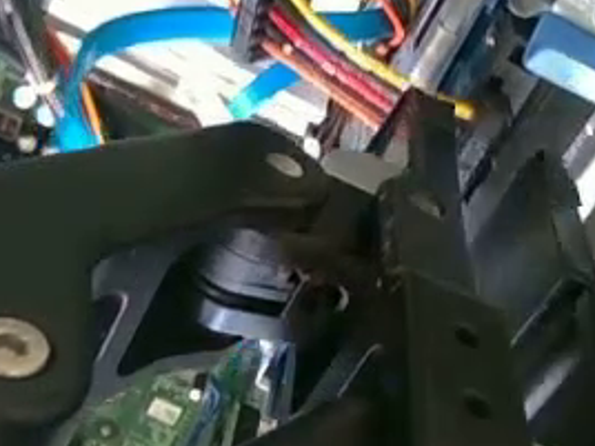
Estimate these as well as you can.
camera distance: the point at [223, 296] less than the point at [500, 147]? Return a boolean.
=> True
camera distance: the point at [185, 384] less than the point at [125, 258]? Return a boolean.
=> False
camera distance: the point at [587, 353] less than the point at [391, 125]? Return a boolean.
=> True
